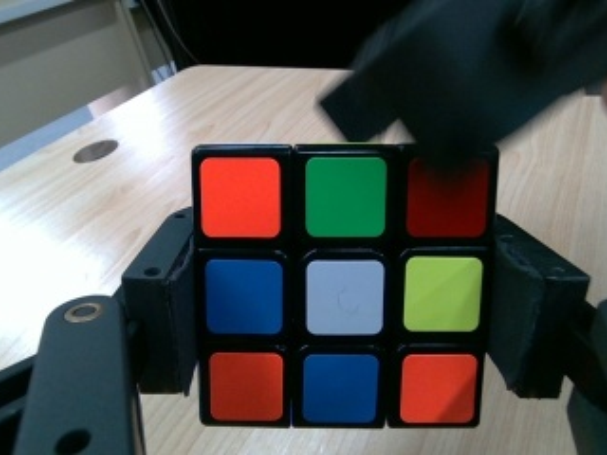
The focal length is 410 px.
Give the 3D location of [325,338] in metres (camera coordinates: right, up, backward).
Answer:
(0.004, -0.023, -0.084)

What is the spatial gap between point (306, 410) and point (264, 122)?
1.215ft

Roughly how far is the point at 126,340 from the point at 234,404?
0.03m

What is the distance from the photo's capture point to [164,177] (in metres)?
0.36

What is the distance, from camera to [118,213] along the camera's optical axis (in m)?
0.33

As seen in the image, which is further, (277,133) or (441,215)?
(277,133)

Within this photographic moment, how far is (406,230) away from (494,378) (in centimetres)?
13.4

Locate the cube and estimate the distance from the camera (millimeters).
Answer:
[344, 285], 82 millimeters

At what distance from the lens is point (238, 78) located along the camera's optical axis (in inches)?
21.22

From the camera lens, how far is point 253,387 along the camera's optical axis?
0.08m

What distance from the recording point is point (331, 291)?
0.08 metres

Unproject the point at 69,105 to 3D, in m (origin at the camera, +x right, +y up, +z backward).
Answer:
(-0.902, 0.470, -1.546)

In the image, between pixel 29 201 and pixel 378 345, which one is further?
pixel 29 201

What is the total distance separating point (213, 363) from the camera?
8.3 cm

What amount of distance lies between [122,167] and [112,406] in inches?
15.09

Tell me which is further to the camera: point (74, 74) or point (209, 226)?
point (74, 74)

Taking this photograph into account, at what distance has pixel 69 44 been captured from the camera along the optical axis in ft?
4.87

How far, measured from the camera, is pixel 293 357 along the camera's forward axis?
0.276 feet
